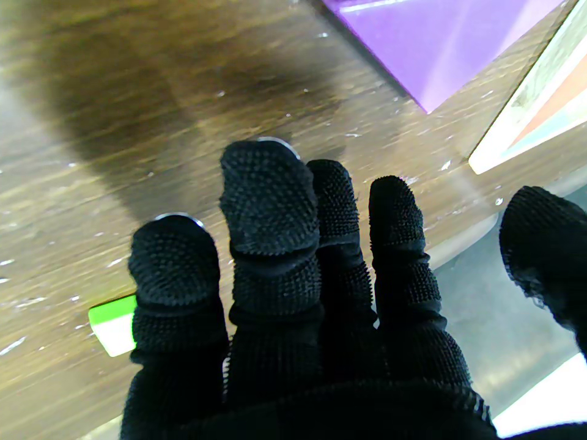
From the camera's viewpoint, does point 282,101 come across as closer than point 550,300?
No

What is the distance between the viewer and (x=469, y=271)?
0.473m

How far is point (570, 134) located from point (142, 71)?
1.206ft

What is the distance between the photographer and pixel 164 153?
0.300 feet

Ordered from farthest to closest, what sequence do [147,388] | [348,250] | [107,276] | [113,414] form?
[113,414], [107,276], [348,250], [147,388]

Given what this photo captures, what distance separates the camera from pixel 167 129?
0.085m

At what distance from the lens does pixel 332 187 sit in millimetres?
96

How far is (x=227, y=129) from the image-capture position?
9.4 cm

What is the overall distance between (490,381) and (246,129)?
0.467 metres

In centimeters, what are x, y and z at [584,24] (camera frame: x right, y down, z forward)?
(10.6, -7.1, 11.0)

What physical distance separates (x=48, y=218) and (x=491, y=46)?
13.7 cm

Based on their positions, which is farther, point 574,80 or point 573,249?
point 574,80

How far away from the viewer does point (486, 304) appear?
0.448 m

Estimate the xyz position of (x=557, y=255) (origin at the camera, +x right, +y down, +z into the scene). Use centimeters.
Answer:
(5.3, 0.7, 6.2)

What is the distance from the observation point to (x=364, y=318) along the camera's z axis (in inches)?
3.81

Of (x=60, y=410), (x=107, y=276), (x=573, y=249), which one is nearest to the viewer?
(x=573, y=249)

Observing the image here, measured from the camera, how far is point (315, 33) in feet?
0.261

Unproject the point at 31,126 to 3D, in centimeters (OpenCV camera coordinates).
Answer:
(-5.2, -1.9, 7.0)

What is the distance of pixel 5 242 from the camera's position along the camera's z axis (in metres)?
0.094

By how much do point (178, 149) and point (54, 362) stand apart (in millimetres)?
152

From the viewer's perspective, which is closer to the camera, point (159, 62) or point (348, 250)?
point (159, 62)

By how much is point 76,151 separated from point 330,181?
6.2 cm

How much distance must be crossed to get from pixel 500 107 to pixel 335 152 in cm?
10.2
